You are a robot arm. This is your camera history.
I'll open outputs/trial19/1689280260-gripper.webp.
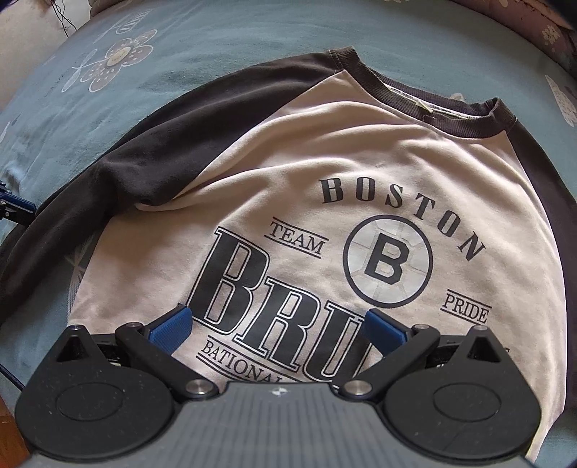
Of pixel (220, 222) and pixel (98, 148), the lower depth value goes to pixel (220, 222).
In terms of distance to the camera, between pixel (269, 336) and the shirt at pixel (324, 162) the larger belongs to the shirt at pixel (324, 162).
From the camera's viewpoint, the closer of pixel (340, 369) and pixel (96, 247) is pixel (340, 369).
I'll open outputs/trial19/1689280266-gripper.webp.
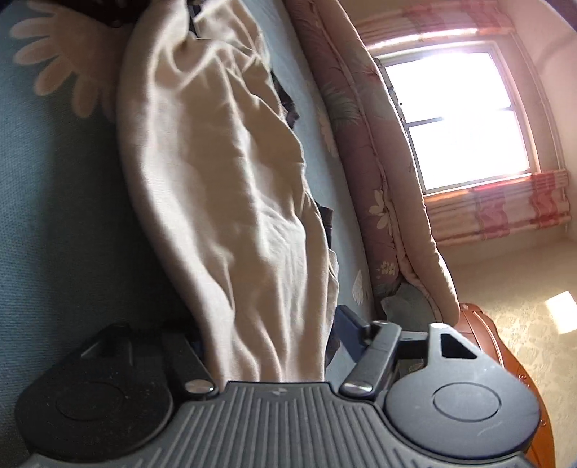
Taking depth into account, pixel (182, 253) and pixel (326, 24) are 1.000m apart.
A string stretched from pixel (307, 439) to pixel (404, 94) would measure 2.767m.
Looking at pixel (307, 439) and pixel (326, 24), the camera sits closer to pixel (307, 439).
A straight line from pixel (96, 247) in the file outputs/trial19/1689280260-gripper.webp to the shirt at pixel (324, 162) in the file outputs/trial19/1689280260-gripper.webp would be 0.196m long.
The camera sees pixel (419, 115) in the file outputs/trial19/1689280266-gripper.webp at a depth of 2.053m.
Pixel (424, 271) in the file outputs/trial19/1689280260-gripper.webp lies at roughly 0.157m from the camera.
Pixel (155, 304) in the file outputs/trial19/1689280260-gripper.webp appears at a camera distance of 0.172m.
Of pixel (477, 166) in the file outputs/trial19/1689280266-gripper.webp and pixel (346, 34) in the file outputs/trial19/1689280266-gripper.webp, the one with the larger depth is pixel (477, 166) in the file outputs/trial19/1689280266-gripper.webp.
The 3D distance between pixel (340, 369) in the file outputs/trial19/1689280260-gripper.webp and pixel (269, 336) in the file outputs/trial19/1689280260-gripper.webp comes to 0.048m.
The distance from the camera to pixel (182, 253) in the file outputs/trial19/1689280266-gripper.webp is 0.105m.
